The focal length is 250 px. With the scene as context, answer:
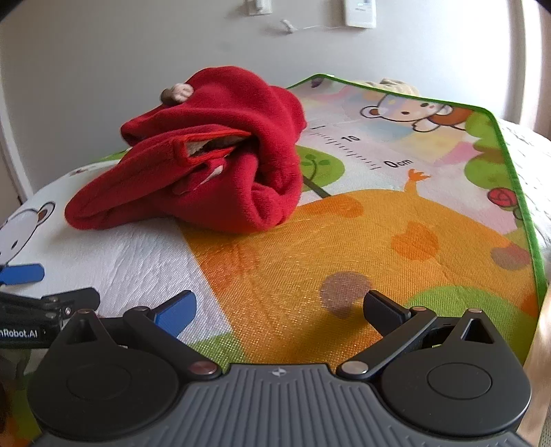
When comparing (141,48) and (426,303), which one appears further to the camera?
(141,48)

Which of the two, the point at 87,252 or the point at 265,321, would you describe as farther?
the point at 87,252

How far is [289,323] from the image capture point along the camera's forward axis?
5.94 inches

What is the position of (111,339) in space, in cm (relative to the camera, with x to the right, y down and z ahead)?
(-5.1, 3.2, 6.3)

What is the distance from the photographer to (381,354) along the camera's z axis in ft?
0.210

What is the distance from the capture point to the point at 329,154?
1.157 feet

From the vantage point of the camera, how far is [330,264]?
0.187 m

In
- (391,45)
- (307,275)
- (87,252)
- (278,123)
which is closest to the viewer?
(307,275)

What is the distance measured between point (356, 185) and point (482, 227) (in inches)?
5.83

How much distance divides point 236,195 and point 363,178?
16.5 centimetres

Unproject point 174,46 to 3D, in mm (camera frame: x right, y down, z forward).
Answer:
(-435, -791, 806)

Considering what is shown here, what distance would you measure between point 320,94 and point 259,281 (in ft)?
2.299

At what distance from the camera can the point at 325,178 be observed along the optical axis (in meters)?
0.294

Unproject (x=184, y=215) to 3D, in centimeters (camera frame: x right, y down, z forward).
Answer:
(-8.4, -1.8, 22.2)

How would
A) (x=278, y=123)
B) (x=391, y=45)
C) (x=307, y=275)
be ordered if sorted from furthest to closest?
(x=391, y=45) > (x=278, y=123) > (x=307, y=275)

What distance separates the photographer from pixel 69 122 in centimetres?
89.2

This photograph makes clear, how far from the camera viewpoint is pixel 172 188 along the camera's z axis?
225mm

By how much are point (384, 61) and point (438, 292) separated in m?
1.144

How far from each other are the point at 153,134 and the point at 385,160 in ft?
1.014

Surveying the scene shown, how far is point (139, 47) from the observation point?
77.4cm

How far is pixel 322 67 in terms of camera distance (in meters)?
0.914

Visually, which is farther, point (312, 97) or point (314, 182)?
point (312, 97)

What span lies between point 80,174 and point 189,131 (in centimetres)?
41.7
